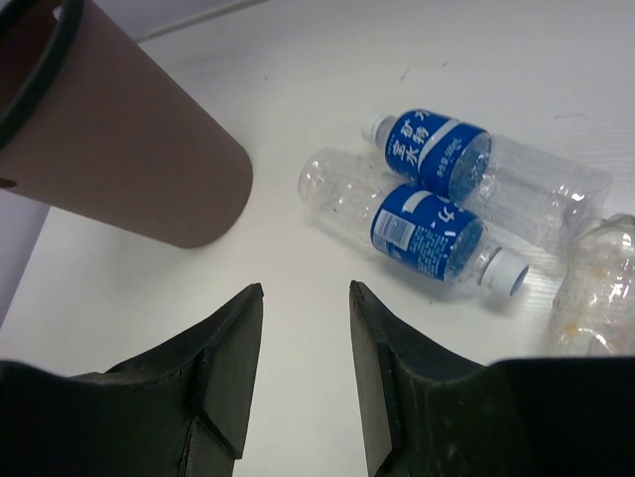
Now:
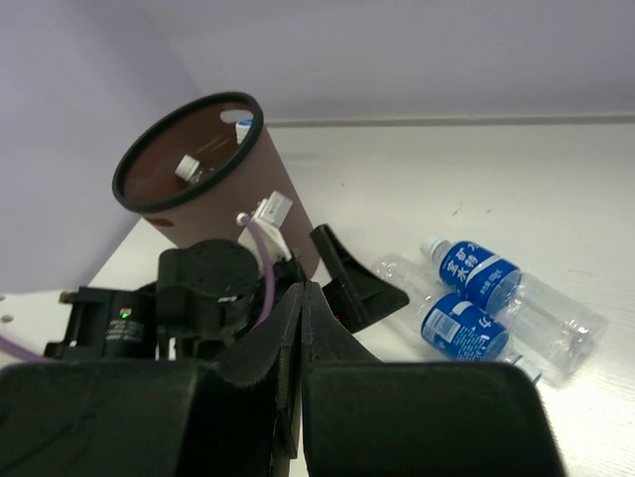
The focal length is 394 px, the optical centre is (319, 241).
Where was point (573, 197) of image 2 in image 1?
[554, 14]
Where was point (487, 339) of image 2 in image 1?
[452, 236]
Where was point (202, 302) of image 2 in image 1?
moved
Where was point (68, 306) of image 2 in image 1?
moved
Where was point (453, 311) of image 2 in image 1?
[405, 208]
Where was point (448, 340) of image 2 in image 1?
[404, 247]
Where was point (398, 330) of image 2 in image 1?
[350, 243]
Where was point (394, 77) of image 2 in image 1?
out of view
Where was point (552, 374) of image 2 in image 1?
[544, 259]
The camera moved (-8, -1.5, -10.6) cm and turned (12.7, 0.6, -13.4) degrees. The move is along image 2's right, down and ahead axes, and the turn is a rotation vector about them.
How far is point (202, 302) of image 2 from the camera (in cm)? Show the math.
In image 1: it moved, so can't triangulate
Estimated depth ≈ 26.6 cm
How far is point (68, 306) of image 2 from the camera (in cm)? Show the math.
In image 1: it moved, so can't triangulate
Estimated depth ≈ 28.4 cm
